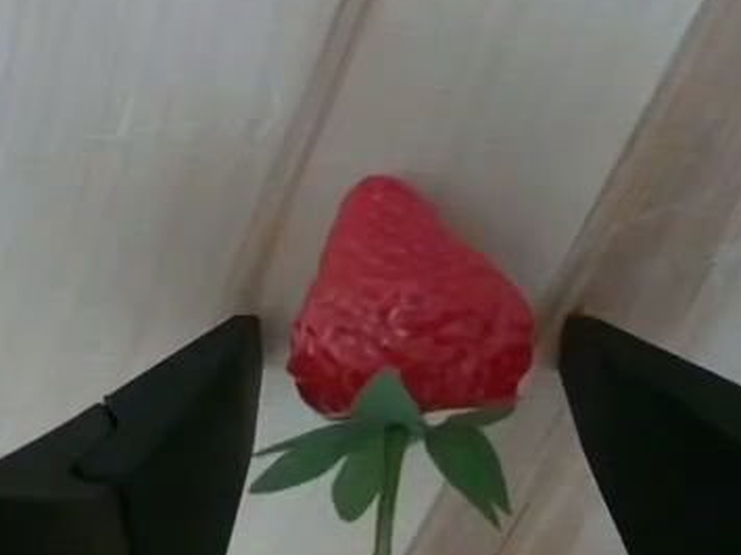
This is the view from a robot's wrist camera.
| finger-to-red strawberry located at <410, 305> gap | 1.0 inches |
